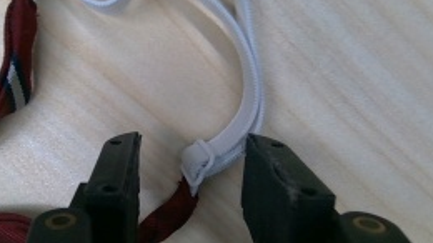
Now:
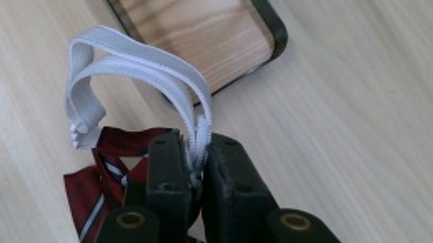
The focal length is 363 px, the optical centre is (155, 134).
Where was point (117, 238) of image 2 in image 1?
on the gripper
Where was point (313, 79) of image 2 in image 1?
out of view
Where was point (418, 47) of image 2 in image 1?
out of view
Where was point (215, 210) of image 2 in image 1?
on the gripper
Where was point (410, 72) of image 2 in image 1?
out of view
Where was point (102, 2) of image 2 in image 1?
out of view
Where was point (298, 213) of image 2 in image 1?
on the gripper
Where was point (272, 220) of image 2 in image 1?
on the gripper
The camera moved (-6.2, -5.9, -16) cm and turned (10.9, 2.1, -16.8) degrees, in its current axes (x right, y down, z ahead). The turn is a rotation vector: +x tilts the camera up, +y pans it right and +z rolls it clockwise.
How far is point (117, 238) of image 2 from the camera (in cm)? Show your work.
Same point in image 1: it moves with the camera, so can't triangulate
Depth ≈ 6.6 cm
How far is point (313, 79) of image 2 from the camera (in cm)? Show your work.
Same point in image 1: out of view, so can't triangulate
Depth ≈ 28.1 cm
